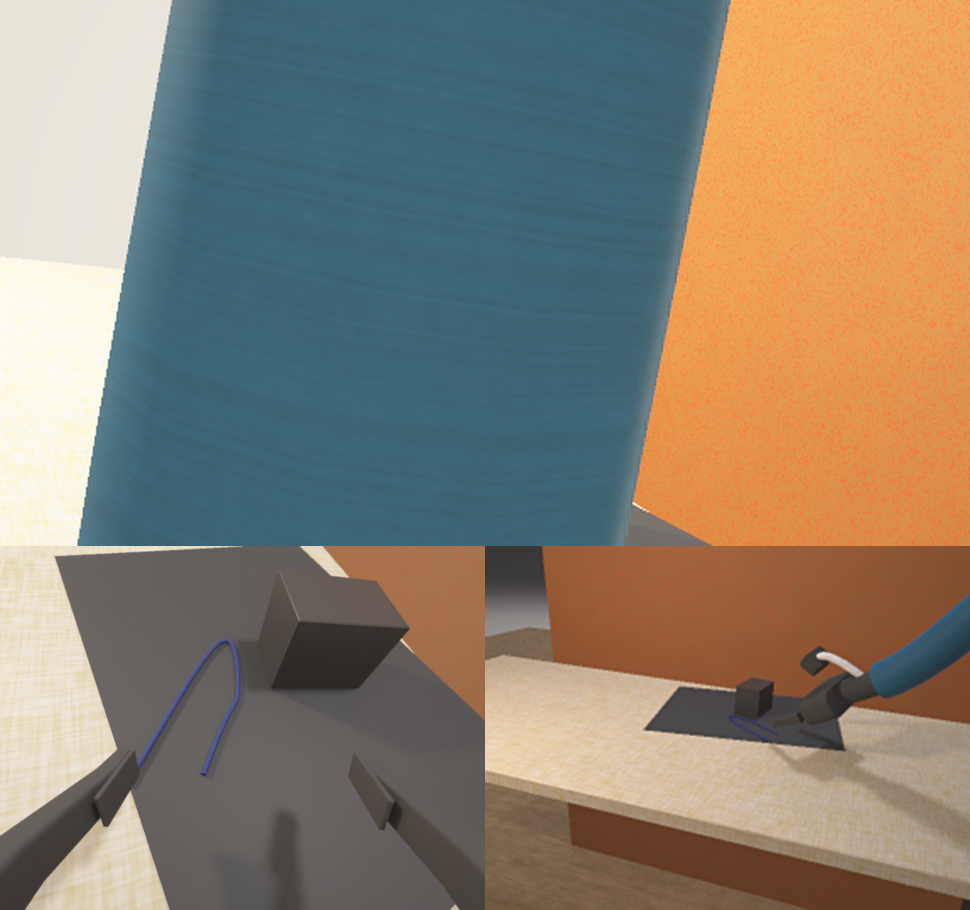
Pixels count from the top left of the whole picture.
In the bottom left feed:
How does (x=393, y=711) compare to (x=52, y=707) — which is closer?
(x=52, y=707)

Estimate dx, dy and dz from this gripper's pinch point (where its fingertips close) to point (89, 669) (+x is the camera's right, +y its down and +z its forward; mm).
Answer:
(-123, -64, 77)

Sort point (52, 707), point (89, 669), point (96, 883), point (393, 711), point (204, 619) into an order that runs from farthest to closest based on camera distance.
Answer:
point (204, 619)
point (393, 711)
point (89, 669)
point (52, 707)
point (96, 883)

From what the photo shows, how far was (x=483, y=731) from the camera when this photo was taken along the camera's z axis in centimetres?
24.8

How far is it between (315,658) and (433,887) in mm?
173

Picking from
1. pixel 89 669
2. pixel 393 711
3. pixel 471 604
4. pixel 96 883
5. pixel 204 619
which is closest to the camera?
pixel 96 883

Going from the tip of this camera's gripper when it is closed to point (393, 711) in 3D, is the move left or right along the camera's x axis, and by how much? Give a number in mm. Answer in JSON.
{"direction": "right", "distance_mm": 140}

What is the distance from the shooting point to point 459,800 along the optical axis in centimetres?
20.1

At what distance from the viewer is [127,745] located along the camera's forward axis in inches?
6.91

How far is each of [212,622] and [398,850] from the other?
0.809 feet

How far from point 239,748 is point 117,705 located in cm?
9.5

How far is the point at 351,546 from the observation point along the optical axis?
0.662m

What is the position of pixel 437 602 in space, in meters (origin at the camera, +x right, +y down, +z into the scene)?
(0.377, -0.242, 0.496)

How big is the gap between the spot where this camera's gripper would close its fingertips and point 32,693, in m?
0.168

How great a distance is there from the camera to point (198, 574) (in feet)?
0.983

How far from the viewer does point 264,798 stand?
174 millimetres

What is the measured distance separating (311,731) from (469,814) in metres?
0.133

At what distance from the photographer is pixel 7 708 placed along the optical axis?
0.576 feet

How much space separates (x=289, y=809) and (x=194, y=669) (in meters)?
0.138

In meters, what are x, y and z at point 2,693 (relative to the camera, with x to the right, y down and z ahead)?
(-0.169, -0.024, 0.181)

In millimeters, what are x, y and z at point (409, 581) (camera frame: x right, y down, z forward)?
(351, -308, 539)

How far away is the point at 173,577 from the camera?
28.8cm

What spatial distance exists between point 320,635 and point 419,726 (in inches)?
5.35

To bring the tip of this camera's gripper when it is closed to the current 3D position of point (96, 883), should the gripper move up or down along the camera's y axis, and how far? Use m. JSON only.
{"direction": "down", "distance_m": 0.064}

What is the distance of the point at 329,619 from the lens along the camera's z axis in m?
0.175

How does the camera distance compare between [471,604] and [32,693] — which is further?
[471,604]

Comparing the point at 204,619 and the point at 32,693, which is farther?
the point at 204,619
